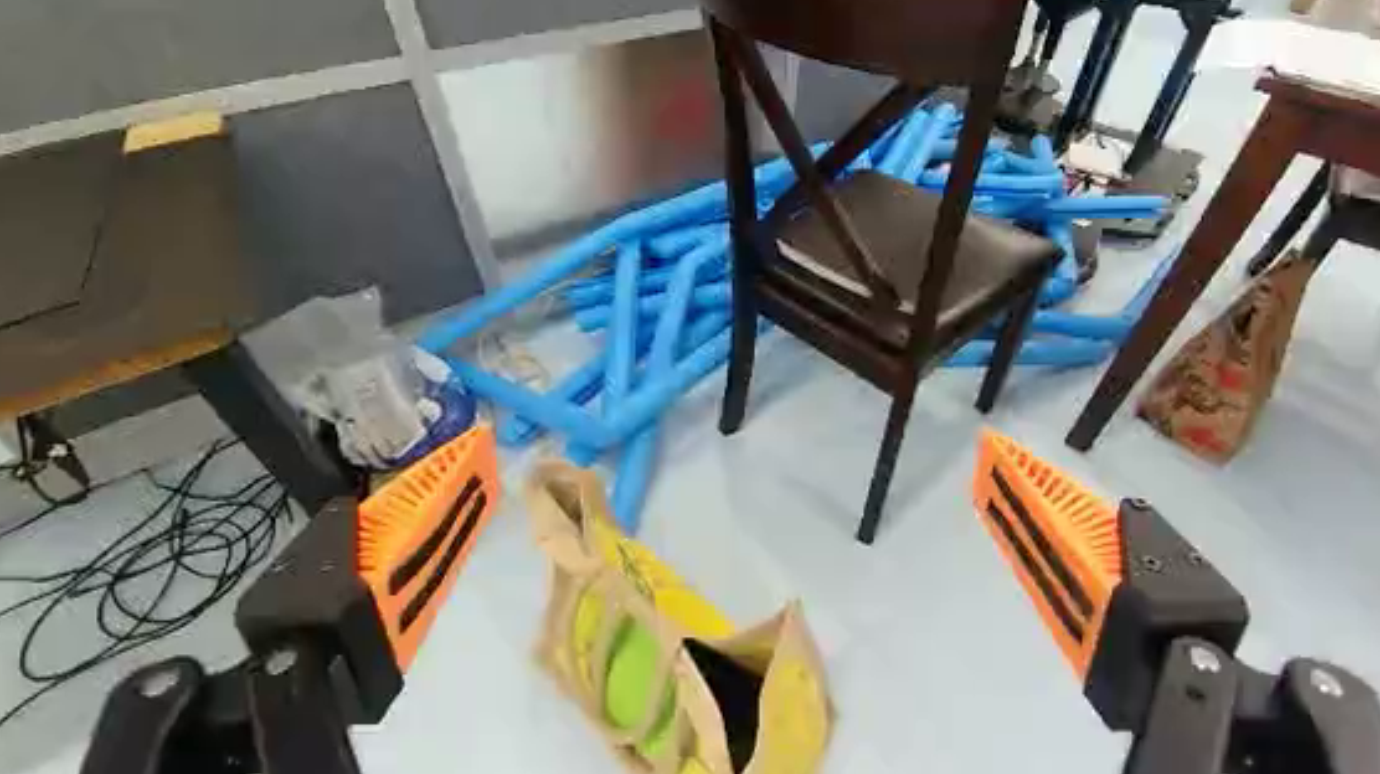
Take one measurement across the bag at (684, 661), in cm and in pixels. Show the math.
Physical size ~ 47.0 cm
Edges: (533, 534), (816, 772)
Size in the image = sqrt((816 - 533)**2 + (772 - 534)**2) = 370 px
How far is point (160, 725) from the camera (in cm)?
9.3
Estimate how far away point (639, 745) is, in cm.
79.3
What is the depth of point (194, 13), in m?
0.857
